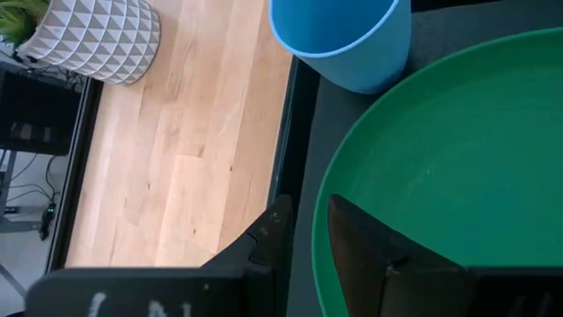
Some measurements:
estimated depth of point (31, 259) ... 217 centimeters.
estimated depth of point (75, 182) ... 44 centimeters.
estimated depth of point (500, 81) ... 18 centimeters.
